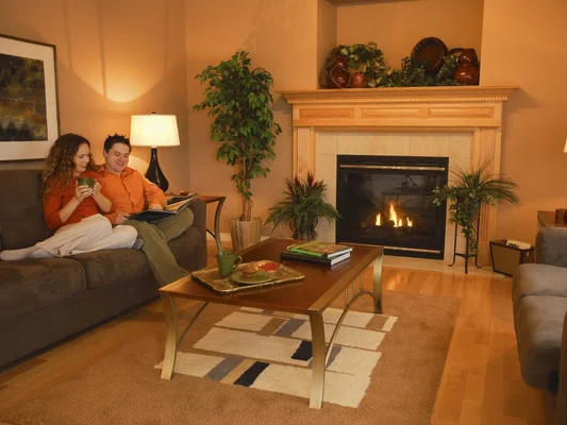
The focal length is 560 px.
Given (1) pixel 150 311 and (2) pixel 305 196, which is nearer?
(1) pixel 150 311

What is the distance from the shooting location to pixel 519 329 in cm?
218

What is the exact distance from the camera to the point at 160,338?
2.98m

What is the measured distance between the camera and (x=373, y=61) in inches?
185

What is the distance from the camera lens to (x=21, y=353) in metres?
2.63

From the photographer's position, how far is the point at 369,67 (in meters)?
4.72

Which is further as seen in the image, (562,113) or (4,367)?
(562,113)

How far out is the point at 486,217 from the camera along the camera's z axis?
4.44 meters

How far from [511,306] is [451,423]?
1.62m

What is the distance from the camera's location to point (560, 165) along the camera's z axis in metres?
4.25

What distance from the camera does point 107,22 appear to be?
4.32 m

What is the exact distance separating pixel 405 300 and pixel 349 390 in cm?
135

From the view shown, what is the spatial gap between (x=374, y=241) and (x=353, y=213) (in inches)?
12.5

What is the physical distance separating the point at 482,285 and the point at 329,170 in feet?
5.57

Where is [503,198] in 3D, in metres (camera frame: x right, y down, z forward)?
(1.73, -0.11, 4.40)

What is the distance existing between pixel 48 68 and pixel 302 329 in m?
2.39

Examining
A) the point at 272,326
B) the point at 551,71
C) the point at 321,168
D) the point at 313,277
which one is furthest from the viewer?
the point at 321,168

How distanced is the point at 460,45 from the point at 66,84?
3.10m

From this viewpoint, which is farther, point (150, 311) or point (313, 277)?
point (150, 311)

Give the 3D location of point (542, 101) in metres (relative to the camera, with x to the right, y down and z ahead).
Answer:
(1.96, -0.84, 4.24)

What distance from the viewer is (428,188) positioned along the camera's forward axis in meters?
4.74

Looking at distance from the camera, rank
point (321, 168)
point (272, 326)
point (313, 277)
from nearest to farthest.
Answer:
point (313, 277) < point (272, 326) < point (321, 168)

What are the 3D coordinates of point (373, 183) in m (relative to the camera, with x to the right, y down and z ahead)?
(0.80, -0.26, 4.94)
